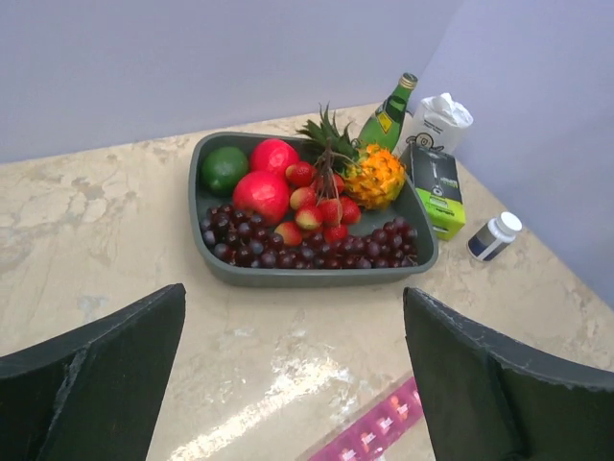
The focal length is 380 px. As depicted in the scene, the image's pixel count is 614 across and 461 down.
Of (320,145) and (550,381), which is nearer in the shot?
(550,381)

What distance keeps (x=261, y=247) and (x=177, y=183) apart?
0.19 meters

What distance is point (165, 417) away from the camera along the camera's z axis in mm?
374

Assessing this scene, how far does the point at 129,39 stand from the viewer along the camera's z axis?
1.555 ft

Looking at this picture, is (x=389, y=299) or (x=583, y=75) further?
(x=583, y=75)

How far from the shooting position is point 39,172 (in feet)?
1.65

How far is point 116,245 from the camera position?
0.47 m

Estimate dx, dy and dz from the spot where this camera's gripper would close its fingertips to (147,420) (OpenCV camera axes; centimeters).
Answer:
(-4.3, 3.3, -3.4)

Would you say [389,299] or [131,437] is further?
[389,299]

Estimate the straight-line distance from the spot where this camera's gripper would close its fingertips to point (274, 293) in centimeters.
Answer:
35.6

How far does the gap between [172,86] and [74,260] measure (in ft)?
0.94

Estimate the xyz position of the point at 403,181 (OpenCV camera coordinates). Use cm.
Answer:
(14.4, -8.3, 59.5)

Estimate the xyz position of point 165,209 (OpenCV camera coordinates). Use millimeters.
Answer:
(-208, -33, 526)

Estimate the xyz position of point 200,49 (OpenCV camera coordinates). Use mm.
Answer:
(-164, -267, 538)

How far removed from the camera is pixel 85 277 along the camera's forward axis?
43.6 cm

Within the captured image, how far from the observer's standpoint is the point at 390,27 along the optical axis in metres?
0.72

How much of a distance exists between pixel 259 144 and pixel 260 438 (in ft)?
1.32

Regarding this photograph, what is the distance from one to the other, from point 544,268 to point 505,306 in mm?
160

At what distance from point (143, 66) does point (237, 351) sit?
1.317ft

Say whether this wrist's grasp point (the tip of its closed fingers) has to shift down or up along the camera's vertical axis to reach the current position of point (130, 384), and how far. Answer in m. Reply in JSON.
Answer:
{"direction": "down", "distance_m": 0.018}

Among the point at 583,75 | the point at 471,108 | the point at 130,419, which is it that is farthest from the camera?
the point at 471,108

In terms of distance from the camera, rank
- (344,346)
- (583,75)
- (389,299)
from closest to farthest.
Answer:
(344,346), (389,299), (583,75)

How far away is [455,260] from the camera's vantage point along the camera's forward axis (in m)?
0.63

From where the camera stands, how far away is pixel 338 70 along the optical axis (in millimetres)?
732

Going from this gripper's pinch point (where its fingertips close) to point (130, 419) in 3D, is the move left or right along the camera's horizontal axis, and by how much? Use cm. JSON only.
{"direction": "left", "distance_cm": 4.3}

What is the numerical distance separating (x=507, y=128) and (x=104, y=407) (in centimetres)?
86.9

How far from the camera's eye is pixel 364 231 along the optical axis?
0.60m
